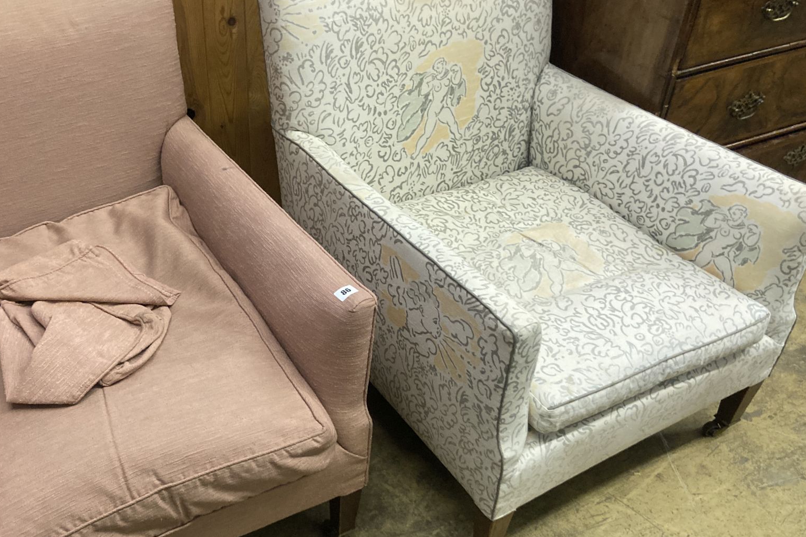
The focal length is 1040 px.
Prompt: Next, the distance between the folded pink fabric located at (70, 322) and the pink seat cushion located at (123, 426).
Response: Roughly 0.6 feet

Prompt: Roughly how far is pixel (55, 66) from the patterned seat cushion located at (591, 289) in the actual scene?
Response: Roughly 3.0 feet

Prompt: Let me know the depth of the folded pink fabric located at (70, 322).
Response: Roughly 4.9 feet

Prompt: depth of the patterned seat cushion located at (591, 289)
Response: Roughly 5.5 feet

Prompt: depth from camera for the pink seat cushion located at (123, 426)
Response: Roughly 4.7 feet

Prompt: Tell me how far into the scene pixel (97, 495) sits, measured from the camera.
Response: Roughly 4.5 feet

